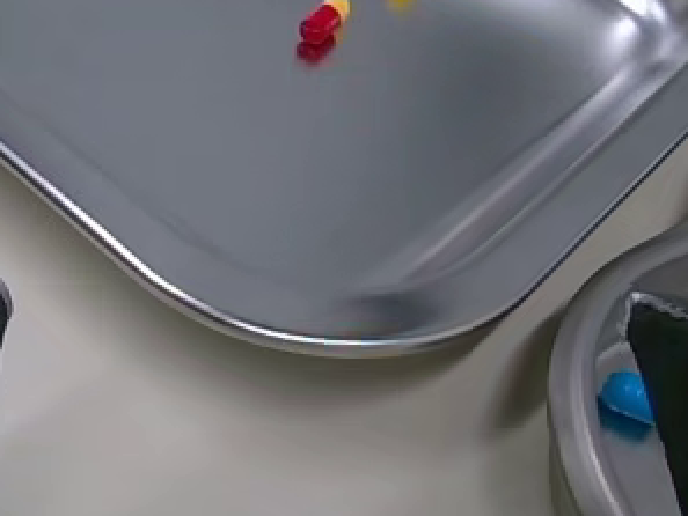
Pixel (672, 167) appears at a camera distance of 22.2cm.
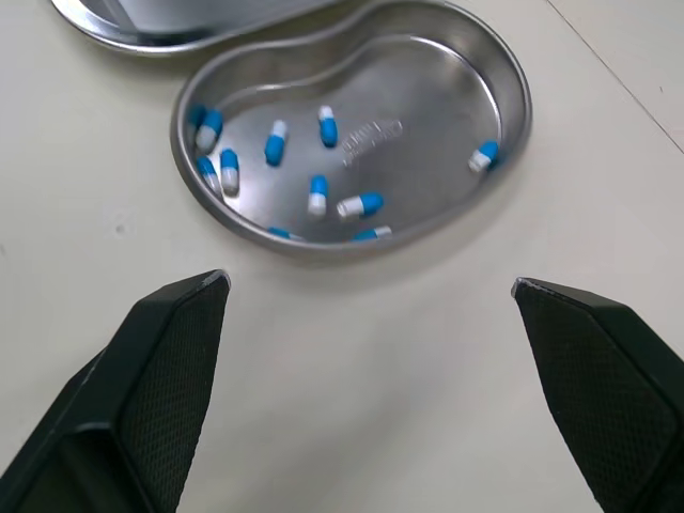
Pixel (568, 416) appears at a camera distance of 8.0cm.
